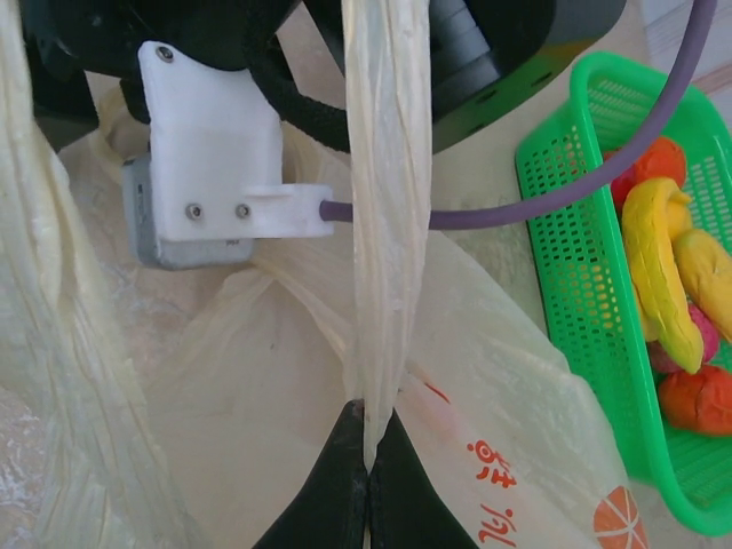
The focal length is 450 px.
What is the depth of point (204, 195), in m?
0.16
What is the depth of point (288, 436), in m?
0.27
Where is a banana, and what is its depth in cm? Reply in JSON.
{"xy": [658, 269], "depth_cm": 36.6}
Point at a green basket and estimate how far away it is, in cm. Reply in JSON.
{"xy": [572, 240], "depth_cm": 36.3}
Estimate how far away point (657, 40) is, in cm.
68.1
